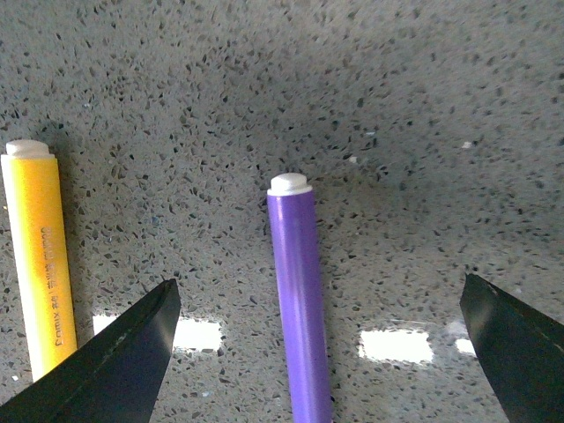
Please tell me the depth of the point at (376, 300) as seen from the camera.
13.3 cm

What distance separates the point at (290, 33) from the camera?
11.7 cm

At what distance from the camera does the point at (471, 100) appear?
11.8 cm

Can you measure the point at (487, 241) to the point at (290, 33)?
10.1 cm

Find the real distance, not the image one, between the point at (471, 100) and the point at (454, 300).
7.2 cm

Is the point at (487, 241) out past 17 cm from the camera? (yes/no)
no

